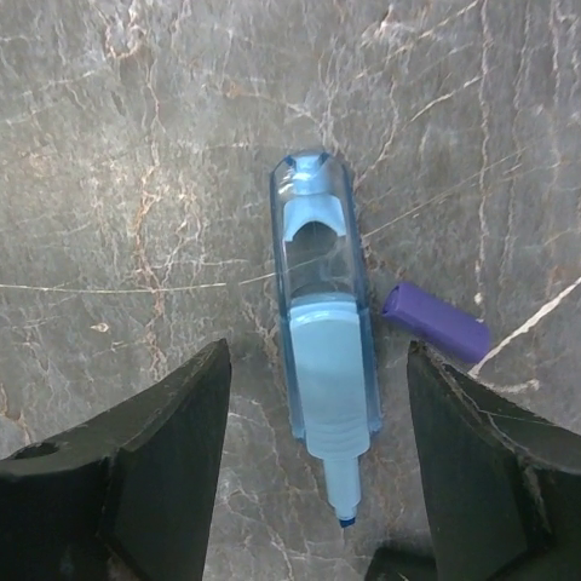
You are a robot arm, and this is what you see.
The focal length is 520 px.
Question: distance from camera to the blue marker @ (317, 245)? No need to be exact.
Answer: The depth of the blue marker @ (317, 245) is 14 cm.

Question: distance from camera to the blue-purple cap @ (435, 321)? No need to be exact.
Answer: The depth of the blue-purple cap @ (435, 321) is 15 cm.

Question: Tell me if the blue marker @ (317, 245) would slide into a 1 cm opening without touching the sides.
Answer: no

